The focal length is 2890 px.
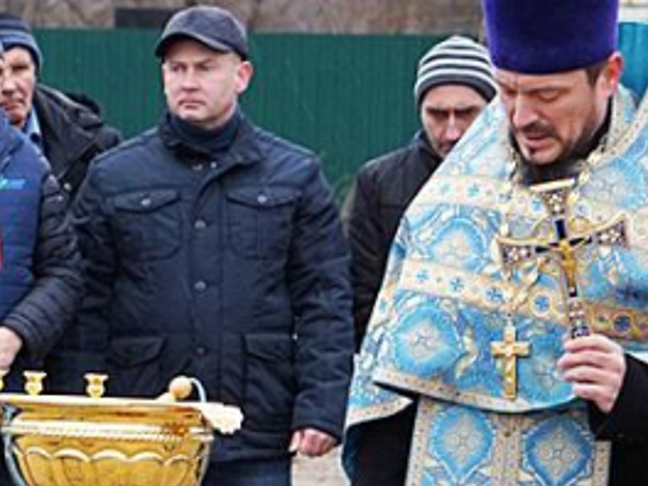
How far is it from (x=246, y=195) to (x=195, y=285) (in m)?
0.27

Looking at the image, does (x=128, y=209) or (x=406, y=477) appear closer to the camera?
(x=406, y=477)

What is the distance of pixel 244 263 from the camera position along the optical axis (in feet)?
23.7

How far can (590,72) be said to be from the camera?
4.69 meters

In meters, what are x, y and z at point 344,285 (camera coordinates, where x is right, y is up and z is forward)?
(0.05, -0.11, 7.35)

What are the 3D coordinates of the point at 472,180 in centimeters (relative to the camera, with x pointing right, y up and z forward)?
(25, 10, 486)

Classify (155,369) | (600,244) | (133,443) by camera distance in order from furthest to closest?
(155,369)
(600,244)
(133,443)

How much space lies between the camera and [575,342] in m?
4.54

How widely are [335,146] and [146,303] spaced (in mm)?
16153

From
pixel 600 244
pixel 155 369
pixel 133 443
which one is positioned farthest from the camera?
pixel 155 369

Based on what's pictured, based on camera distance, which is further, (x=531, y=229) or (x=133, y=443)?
(x=531, y=229)

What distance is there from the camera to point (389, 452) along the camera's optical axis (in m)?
4.91

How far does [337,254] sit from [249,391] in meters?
0.44

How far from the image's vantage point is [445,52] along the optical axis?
24.8 ft

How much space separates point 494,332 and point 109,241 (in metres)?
2.67

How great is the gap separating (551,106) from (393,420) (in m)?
0.62

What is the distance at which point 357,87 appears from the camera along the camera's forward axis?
76.6ft

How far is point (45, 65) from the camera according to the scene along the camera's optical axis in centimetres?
2254

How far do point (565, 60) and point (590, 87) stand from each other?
90 mm

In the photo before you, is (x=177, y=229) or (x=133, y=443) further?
(x=177, y=229)

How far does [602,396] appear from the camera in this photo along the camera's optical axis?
4.52 meters

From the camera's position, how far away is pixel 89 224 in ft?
23.9

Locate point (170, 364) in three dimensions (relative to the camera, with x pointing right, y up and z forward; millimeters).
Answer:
(-382, -303, 7181)
